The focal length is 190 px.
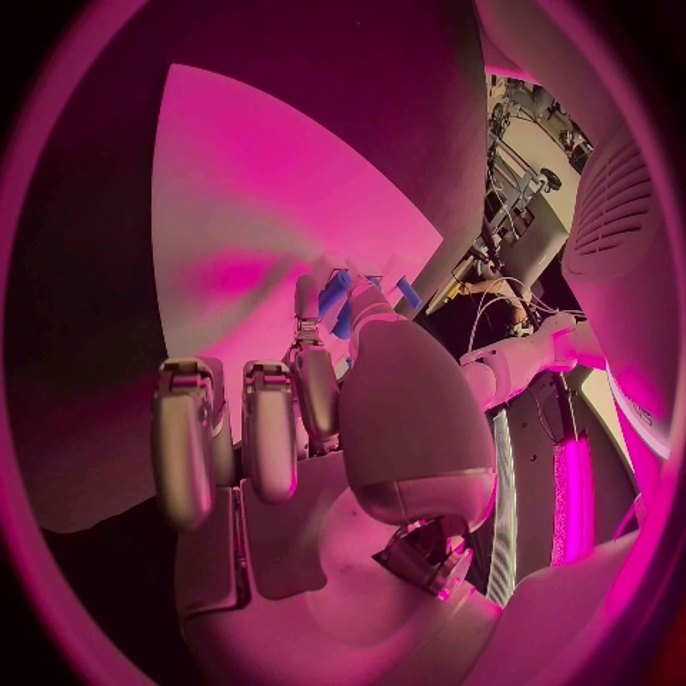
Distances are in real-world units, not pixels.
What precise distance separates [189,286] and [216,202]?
0.039m

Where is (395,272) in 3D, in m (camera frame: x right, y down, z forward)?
(0.074, -0.073, 0.236)

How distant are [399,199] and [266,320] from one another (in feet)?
0.465

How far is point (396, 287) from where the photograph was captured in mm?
290

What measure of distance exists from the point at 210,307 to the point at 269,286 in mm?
41

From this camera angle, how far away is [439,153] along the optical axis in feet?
0.443

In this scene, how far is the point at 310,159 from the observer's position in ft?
0.263

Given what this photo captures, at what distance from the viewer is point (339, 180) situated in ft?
0.329

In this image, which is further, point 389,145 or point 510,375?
point 510,375

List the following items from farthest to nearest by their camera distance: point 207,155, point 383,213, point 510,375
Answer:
point 510,375 > point 383,213 > point 207,155

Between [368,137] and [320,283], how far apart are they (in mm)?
91

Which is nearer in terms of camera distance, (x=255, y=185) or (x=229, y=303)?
(x=255, y=185)

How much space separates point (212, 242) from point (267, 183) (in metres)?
0.035

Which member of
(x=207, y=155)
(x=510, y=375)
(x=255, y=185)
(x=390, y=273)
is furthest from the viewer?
(x=510, y=375)

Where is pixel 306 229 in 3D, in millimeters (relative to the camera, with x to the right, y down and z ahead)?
(-20, -57, 112)

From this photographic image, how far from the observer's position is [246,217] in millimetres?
81

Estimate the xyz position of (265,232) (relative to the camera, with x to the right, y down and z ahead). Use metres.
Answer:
(-0.040, -0.048, 0.094)

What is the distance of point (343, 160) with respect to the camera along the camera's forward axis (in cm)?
9.2

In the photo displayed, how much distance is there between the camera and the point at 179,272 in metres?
0.073

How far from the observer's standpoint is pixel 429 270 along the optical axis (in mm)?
390

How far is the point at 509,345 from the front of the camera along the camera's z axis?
343 mm

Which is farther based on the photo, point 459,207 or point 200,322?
point 459,207
